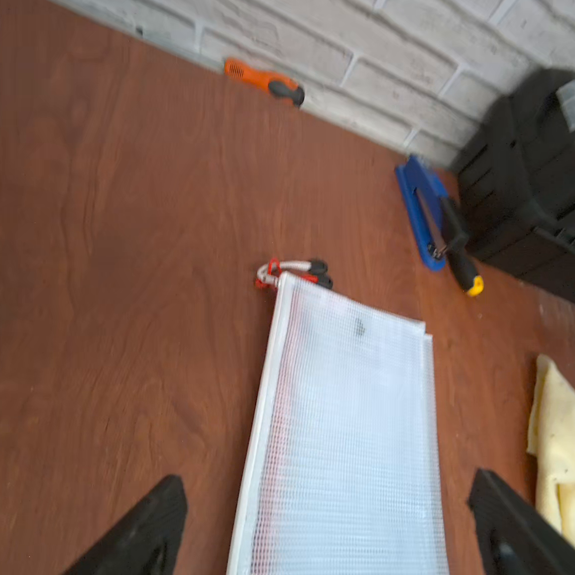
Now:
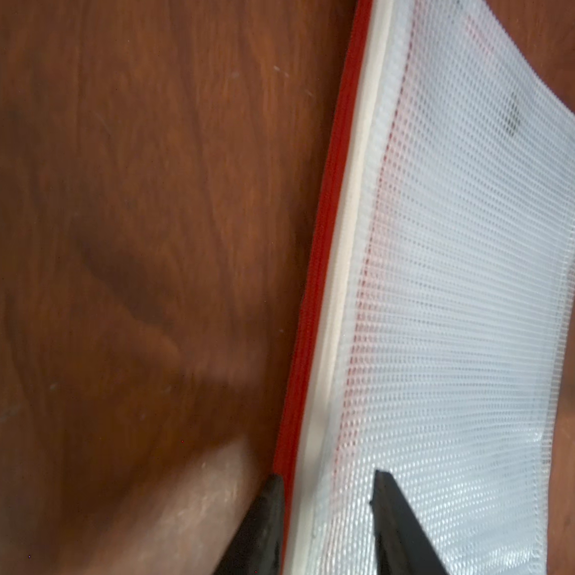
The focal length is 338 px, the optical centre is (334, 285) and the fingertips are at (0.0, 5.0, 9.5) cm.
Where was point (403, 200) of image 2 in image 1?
[296, 382]
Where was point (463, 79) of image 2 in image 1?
[325, 322]
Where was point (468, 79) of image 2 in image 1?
[327, 321]
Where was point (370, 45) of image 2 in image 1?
[271, 331]
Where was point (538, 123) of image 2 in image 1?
[378, 326]
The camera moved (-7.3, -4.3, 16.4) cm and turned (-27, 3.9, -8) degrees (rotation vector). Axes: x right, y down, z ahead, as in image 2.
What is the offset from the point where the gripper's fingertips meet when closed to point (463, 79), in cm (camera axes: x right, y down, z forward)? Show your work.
Same point in image 1: (325, 322)
Lens distortion: small
Without the rotation = (325, 322) rotated by (27, -3.9, 8) degrees = (307, 154)
Parallax in x = 307 - 463 = -156 px
Pixels from centre = 307 - 334 = -27 px
Depth = (focal length * move right - pixels from centre * move ahead) / parallax = (338 * (-7.3) - (-27) * 16.4) / (-156) = (-2467.4 - (-442.8)) / (-156) = -2024.6 / (-156) = 13.0 cm
Right of the camera ~ 5.0 cm
Down from the camera ~ -7.4 cm
From the fingertips = (right, down, depth) - fingertips = (5.0, -7.4, 13.0) - (0.0, 5.0, 9.5) = (5.0, -12.4, 3.5) cm
If I closed now, would that point be between the fingertips? no
